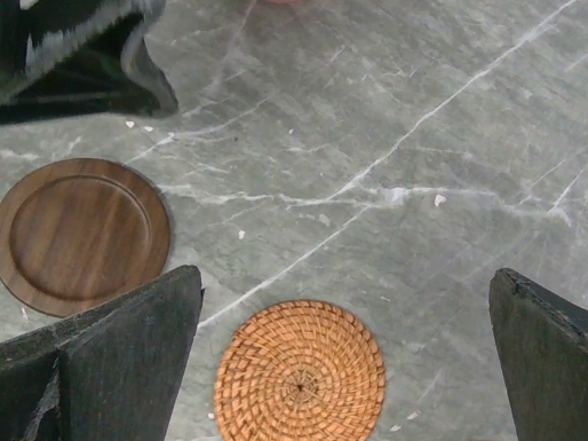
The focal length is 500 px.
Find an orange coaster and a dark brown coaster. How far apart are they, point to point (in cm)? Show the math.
Orange coaster: pixel (299, 394), depth ~ 30.3 cm
Dark brown coaster: pixel (80, 229), depth ~ 27.6 cm
Offset in the image plane ~ 15.6 cm
Depth offset = 30.3 - 27.6 = 2.7 cm
Total distance = sqrt(offset in the image plane**2 + depth offset**2) = sqrt(15.6**2 + 2.7**2) = 15.8 cm
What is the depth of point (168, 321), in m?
0.125
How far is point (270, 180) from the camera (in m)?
0.320
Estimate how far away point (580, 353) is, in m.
0.085
